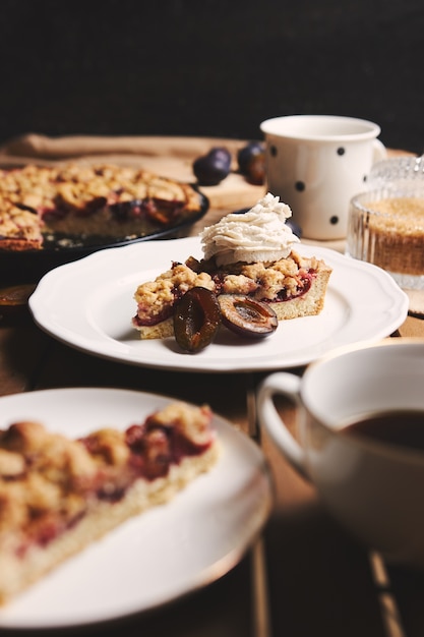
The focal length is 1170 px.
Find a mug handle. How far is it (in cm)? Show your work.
Location: (276, 420)
Opposite edges: (271, 374), (307, 479)
Size in pixels = sqrt((307 - 271)^2 + (479 - 374)^2) = 111 px
Real size ≈ 4.5 cm
Depth = focal length * real size / size in pixels = 1170 * 4.5 / 111 = 47.4 cm
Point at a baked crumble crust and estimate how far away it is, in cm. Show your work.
Location: (225, 282)
Opposite edges: (135, 298), (328, 268)
Size in pixels = sqrt((328 - 135)^2 + (298 - 268)^2) = 195 px
Real size ≈ 11.3 cm
Depth = focal length * real size / size in pixels = 1170 * 11.3 / 195 = 67.8 cm
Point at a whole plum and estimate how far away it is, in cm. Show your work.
Location: (252, 162)
Opposite edges: (250, 141), (255, 184)
Size in pixels = sqrt((255 - 250)^2 + (184 - 141)^2) = 43 px
Real size ≈ 3.6 cm
Depth = focal length * real size / size in pixels = 1170 * 3.6 / 43 = 98.0 cm
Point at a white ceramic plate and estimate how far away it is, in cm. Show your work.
Location: (112, 307)
Opposite edges: (29, 304), (405, 316)
Size in pixels = sqrt((405 - 29)^2 + (316 - 304)^2) = 376 px
Real size ≈ 20.7 cm
Depth = focal length * real size / size in pixels = 1170 * 20.7 / 376 = 64.4 cm
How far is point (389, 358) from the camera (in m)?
0.502
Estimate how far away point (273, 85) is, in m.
1.349
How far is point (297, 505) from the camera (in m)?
0.495
